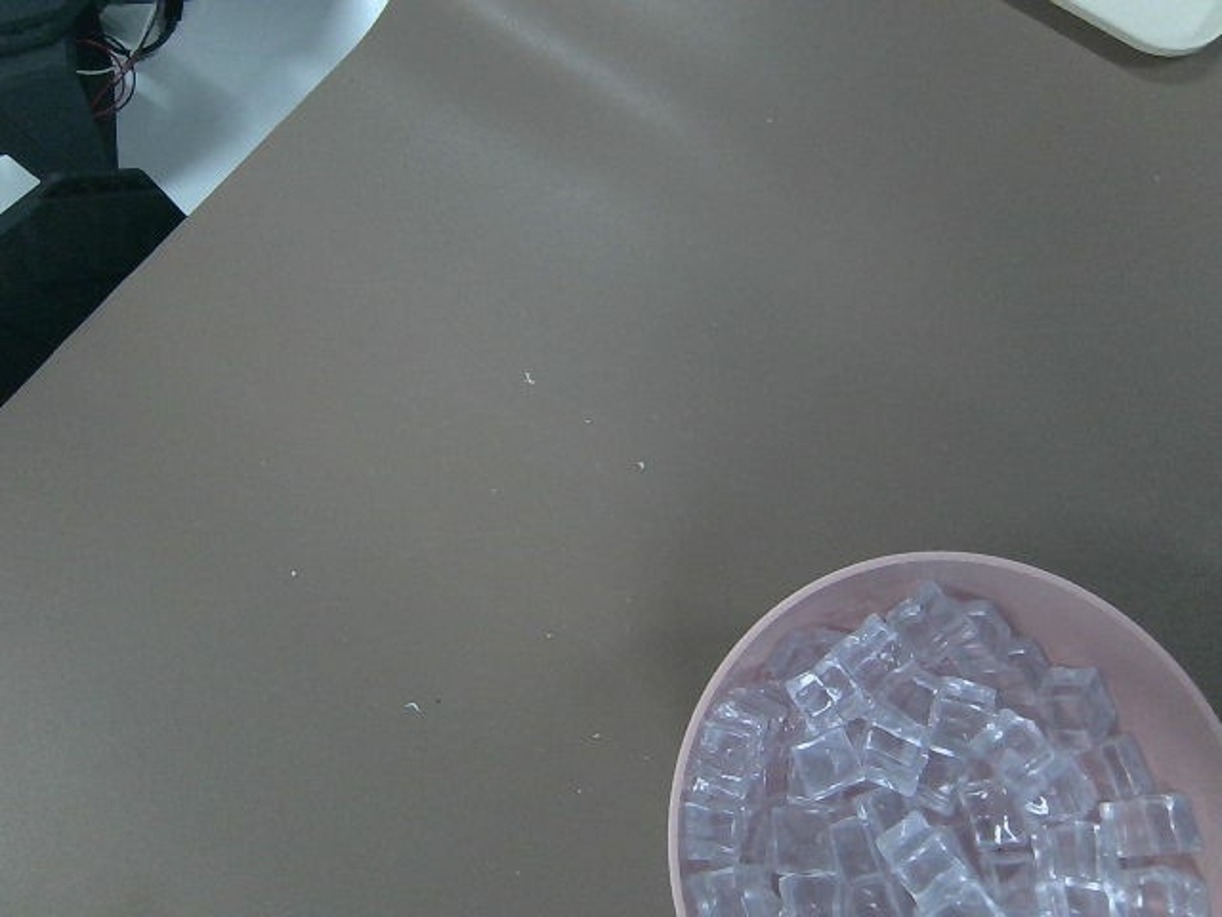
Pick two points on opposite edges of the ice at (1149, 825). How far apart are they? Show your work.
Physical size ~ 2.1 cm
Edge pixels: (1147, 795), (1152, 854)
Size in pixels = sqrt((1152 - 1147)**2 + (854 - 795)**2) = 59 px
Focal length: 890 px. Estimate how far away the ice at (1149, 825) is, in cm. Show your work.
Depth = focal length * physical size / size in pixels = 890 * 2.1 / 59 = 31.7 cm
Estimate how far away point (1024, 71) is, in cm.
48.2
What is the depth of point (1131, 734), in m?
0.34
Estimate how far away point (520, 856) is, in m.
0.40
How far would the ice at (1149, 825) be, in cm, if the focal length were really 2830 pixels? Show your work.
Depth = focal length * physical size / size in pixels = 2830 * 2.1 / 59 = 100.7 cm
